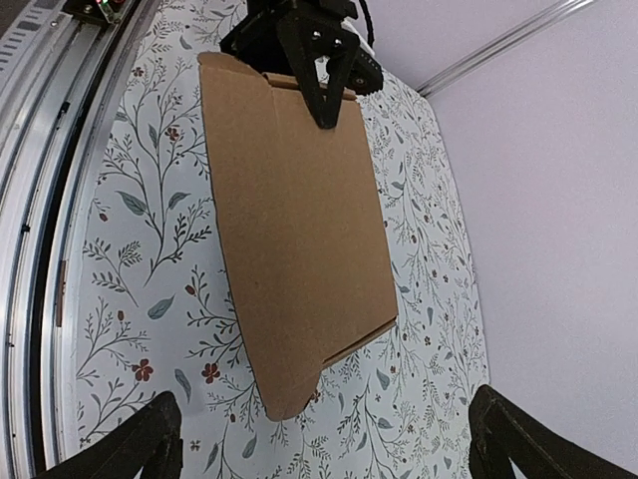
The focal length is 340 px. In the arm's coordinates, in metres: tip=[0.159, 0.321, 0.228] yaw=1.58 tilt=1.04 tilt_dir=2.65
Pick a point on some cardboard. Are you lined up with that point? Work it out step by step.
Cardboard: pixel (300, 222)
Going straight down, the gripper lands at: (160, 386)
Gap right in the image ≈ 0.035 m
Gap up in the image ≈ 0.100 m
Image right, in the arm's axes = (cos(yaw), sin(yaw)) = (cos(1.58), sin(1.58)) = (-0.009, 1.000)
Image up, in the arm's axes = (-sin(yaw), cos(yaw)) = (-1.000, -0.009)
Move = gap right · image right + gap up · image up = 0.035 · (-0.009, 1.000) + 0.100 · (-1.000, -0.009) = (-0.100, 0.034) m
Target = tip + move = (0.159, 0.321) + (-0.100, 0.034) = (0.059, 0.355) m
Distance to move = √((-0.100)² + 0.034²) = 0.106 m
Lined up (within 0.02 m)? 0.106 ≥ 0.02, so no
